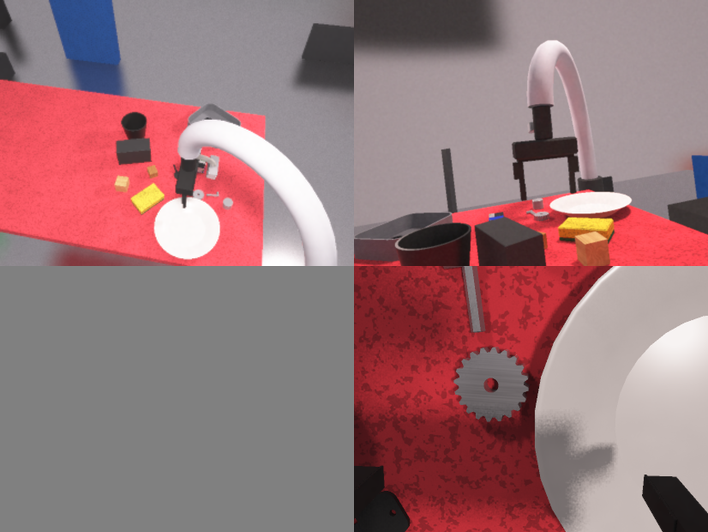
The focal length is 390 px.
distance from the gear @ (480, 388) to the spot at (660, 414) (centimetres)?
9.3
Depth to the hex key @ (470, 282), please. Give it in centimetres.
19.0
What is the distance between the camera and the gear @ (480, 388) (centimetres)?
19.4
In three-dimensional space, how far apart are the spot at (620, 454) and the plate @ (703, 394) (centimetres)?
5.1
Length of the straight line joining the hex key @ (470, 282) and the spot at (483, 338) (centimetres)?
2.8
